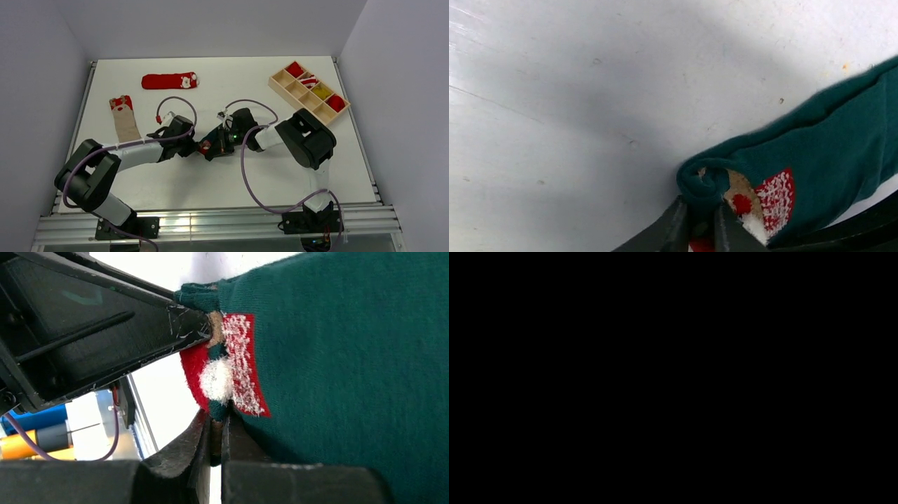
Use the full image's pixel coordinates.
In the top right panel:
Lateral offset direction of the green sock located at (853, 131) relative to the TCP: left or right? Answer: right
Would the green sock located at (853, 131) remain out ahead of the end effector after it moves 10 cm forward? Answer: no
